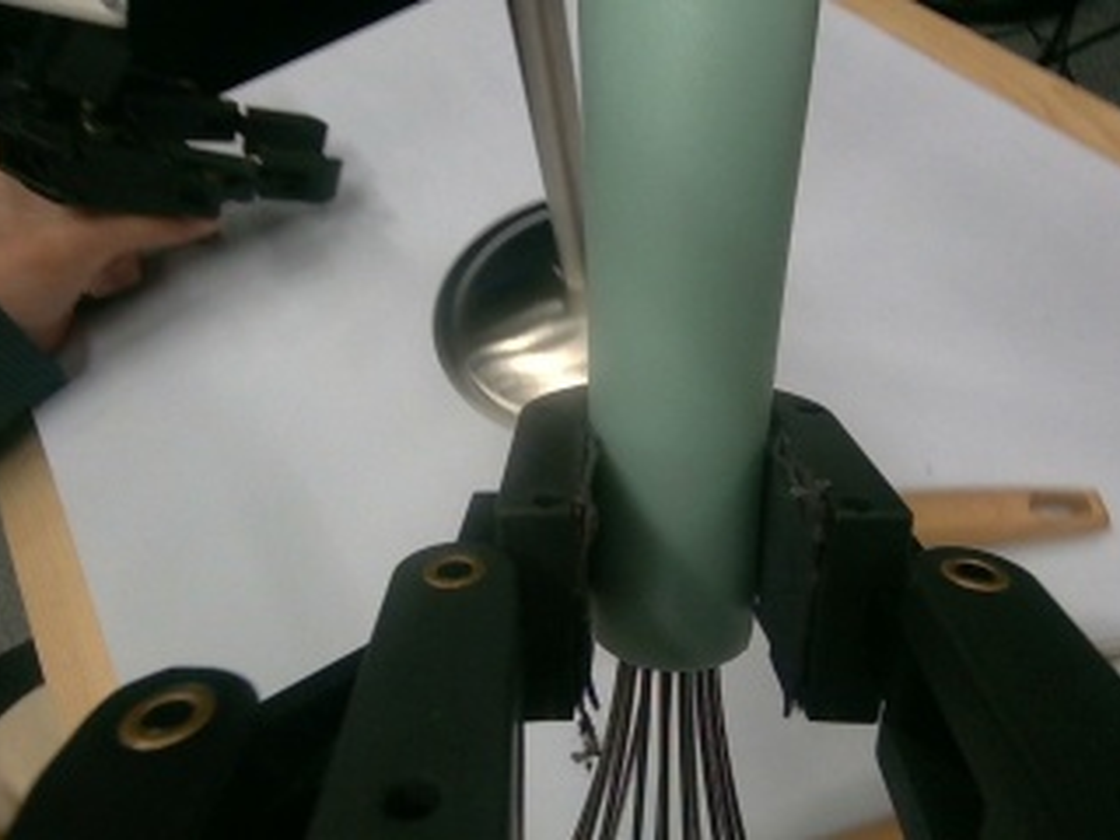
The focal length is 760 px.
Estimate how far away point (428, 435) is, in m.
0.330
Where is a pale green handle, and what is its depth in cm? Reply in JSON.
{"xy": [694, 64], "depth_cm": 7.3}
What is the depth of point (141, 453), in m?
0.341
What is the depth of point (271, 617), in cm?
29.4
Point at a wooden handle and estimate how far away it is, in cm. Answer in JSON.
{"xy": [967, 516], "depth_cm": 27.1}
